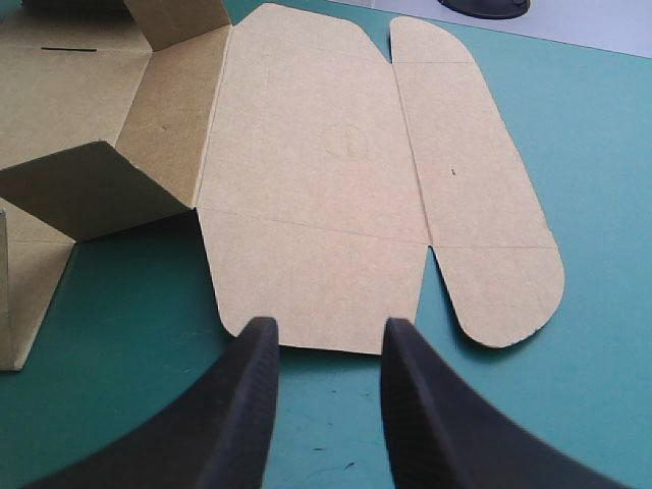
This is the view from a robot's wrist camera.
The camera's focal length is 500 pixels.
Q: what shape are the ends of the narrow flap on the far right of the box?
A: Its ends are rounded.
Q: So how far away from us is point (611,261) in this picture? Round it.
A: 39 centimeters
Q: I'd like the distance from the camera to the lid panel @ (317,153). Round it.
A: 45 centimeters
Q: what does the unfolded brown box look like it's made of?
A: Thin brown cardboard
Q: camera to point (366,126) distance pls
Round it.
A: 49 centimeters
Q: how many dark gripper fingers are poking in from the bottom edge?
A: Two gripper fingers are visible.
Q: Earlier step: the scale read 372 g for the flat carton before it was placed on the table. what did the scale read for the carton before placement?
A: The scale read 372 g.
Q: Looking at this photo, what's the depth of point (590,327)? Round it.
A: 35 centimeters
